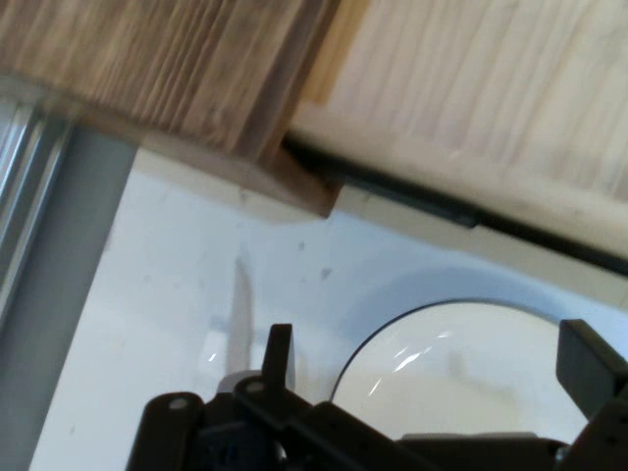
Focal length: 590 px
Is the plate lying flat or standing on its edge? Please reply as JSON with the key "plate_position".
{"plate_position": "lying flat"}
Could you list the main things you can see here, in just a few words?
Dark-rimmed white plate, wooden surfaces, white tabletop, black gripper
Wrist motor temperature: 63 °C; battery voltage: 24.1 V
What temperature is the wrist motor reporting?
The wrist motor is reporting 63 °C.
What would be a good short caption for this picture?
Robot gripper above a glossy plate
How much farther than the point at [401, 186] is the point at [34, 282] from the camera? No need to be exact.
26 centimetres.
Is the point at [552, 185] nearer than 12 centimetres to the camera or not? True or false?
False.
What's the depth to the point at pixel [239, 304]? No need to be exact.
44 centimetres.
